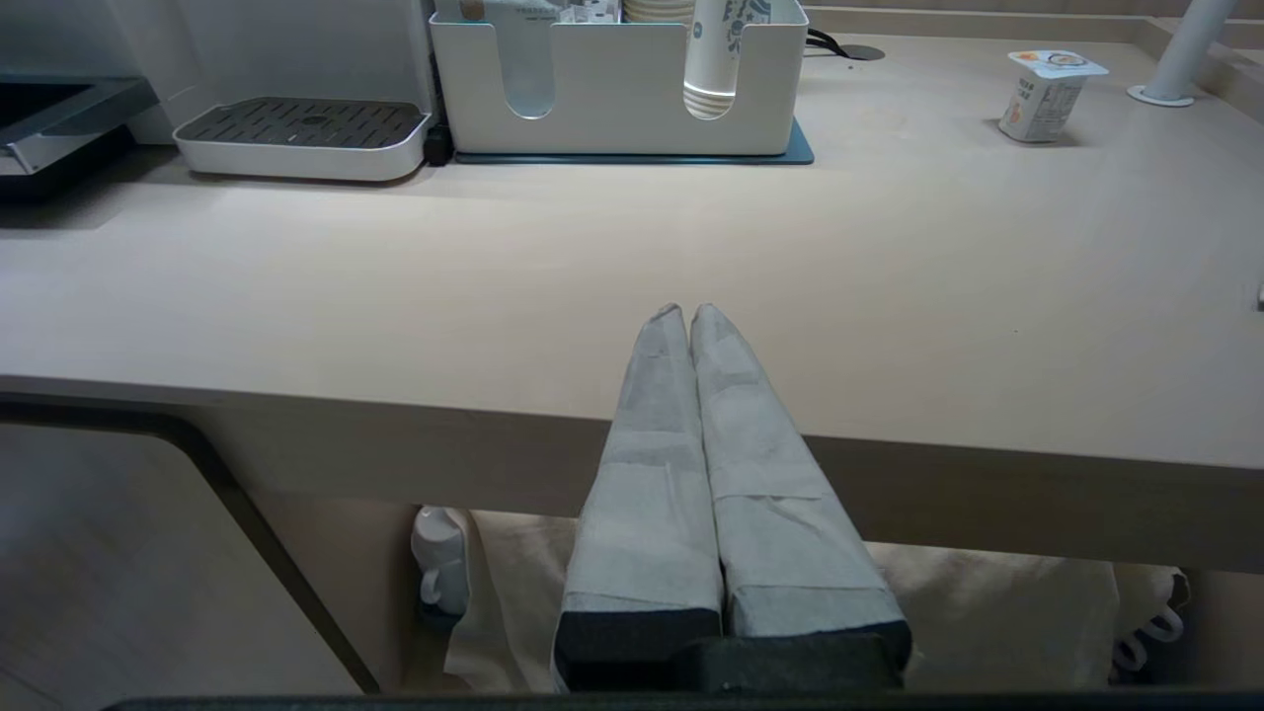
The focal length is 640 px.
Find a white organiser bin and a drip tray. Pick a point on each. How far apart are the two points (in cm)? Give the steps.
White organiser bin: pixel (616, 115), depth ≈ 51.1 cm
Drip tray: pixel (327, 139), depth ≈ 49.7 cm
Gap in the image plane ≈ 22.7 cm
Depth gap = 51.1 - 49.7 = 1.4 cm
Total distance = √(gap in the image plane² + depth gap²) = √(22.7² + 1.4²) = 22.7 cm
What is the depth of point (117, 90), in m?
0.486
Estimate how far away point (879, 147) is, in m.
0.559
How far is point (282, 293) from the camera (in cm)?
39.6
